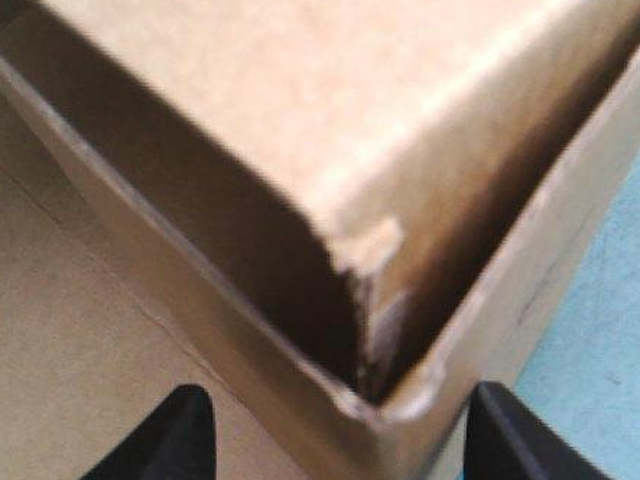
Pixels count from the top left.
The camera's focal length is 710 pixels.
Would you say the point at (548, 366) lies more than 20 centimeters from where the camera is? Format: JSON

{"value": true}

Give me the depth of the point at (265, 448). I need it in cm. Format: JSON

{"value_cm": 25.0}

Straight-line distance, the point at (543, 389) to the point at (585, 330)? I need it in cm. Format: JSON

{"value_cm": 2.7}

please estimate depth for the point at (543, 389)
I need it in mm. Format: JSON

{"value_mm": 248}

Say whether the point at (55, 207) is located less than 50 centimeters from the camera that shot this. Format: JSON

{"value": true}

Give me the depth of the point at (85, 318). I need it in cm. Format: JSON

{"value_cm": 27.6}

